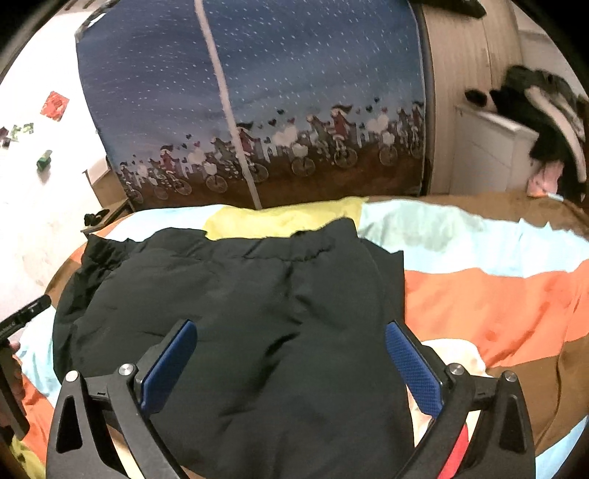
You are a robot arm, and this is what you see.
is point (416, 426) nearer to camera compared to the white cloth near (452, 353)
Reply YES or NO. YES
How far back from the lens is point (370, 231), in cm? 34.8cm
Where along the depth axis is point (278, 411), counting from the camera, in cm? 14.5cm
